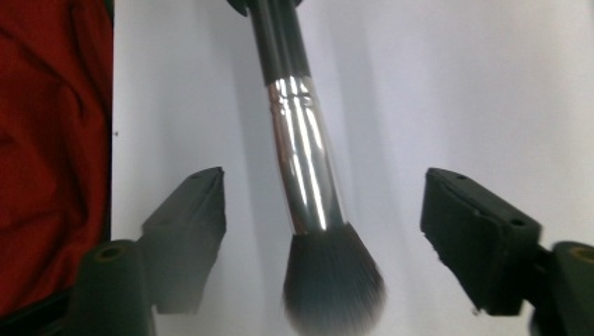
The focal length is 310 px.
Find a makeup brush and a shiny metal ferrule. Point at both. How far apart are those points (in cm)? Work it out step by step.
Makeup brush: at (335, 290), depth: about 8.8 cm
Shiny metal ferrule: at (300, 130), depth: about 9.6 cm
Difference in the image plane: about 4.8 cm
Depth difference = 9.6 - 8.8 = 0.8 cm
Straight-line distance = sqrt(difference in the image plane^2 + depth difference^2) = sqrt(4.8^2 + 0.8^2) = 4.9 cm
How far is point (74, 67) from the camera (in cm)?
22.0
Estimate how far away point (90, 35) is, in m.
0.240
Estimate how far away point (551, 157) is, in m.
0.171
